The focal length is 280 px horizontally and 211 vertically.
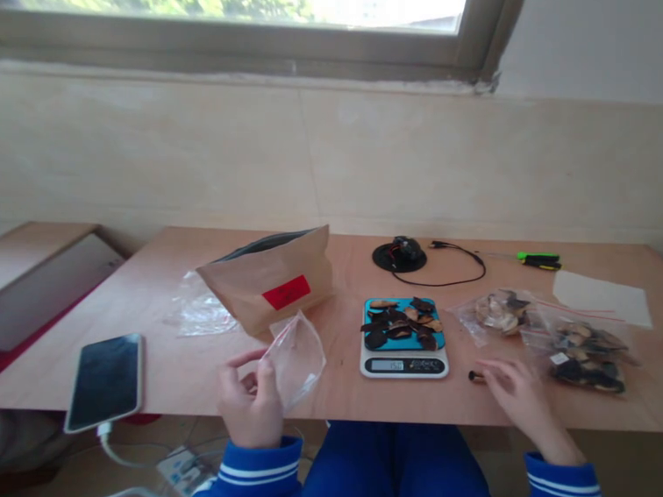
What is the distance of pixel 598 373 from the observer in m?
0.32

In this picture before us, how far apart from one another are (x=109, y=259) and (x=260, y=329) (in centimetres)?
61.4

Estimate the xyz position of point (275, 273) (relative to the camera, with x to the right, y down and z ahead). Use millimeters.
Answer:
(-71, 45, 383)

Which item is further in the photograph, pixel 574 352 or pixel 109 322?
pixel 109 322

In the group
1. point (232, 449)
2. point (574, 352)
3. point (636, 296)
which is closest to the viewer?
point (232, 449)

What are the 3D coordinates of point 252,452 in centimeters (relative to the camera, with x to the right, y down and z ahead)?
(-7.3, 24.9, 24.4)

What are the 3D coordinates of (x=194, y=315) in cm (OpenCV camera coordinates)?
(-23.6, 15.8, 52.6)

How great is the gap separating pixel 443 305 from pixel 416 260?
0.15 m

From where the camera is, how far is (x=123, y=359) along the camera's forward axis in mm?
455

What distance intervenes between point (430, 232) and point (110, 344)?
26.19 inches

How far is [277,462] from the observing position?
0.24m

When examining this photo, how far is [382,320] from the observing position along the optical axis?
0.44 m

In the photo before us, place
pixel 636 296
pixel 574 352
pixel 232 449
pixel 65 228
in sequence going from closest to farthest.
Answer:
pixel 232 449 → pixel 574 352 → pixel 636 296 → pixel 65 228

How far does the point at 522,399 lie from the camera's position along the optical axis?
10.64 inches

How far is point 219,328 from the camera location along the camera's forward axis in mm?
503

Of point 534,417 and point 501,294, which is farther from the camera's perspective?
point 501,294

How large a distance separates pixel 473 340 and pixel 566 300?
9.52 inches

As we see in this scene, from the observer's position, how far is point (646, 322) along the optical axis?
0.41 metres

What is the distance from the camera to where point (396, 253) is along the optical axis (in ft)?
2.01

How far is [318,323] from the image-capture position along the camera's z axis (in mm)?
499

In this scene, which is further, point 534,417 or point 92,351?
point 92,351

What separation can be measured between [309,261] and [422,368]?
272 millimetres

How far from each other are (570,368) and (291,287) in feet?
1.45
